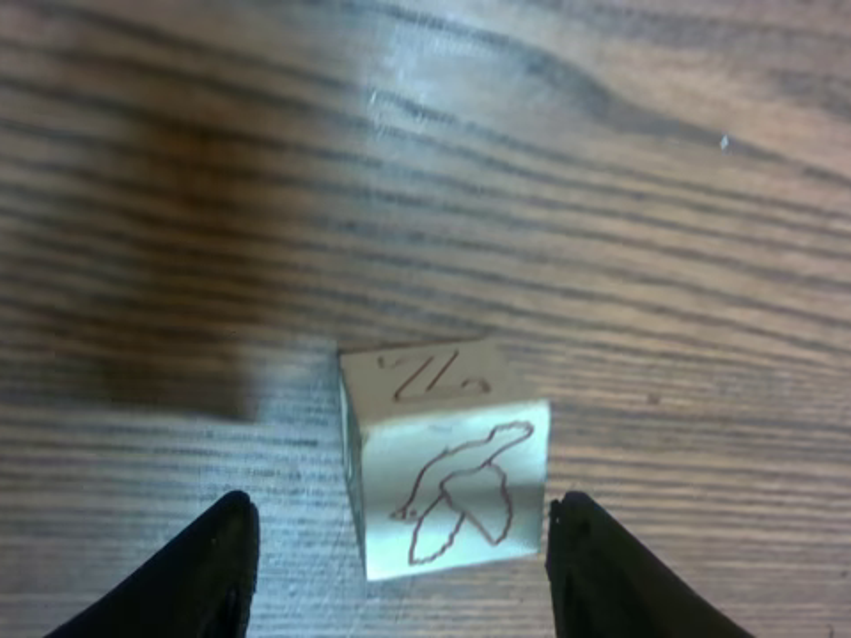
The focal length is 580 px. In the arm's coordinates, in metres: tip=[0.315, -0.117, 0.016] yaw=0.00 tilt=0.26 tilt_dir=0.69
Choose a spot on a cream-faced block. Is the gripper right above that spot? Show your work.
Cream-faced block: at (444, 415)
Going straight down, the gripper lands at: (392, 524)
Error right in the image ≈ 0.007 m
Error up in the image ≈ 0.021 m
Image right, in the arm's axes = (cos(yaw), sin(yaw)) = (cos(0.00), sin(0.00)) = (1.000, 0.000)
Image up, in the arm's axes = (-sin(yaw), cos(yaw)) = (0.000, 1.000)
Move = error right · image right + error up · image up = 0.007 · (1.000, 0.000) + 0.021 · (0.000, 1.000) = (0.007, 0.021) m
Target = tip + move = (0.315, -0.117) + (0.007, 0.021) = (0.322, -0.096) m
Length of the move = √(0.007² + 0.021²) = 0.022 m
Lined up (within 0.02 m)? 0.022 ≥ 0.02, so no
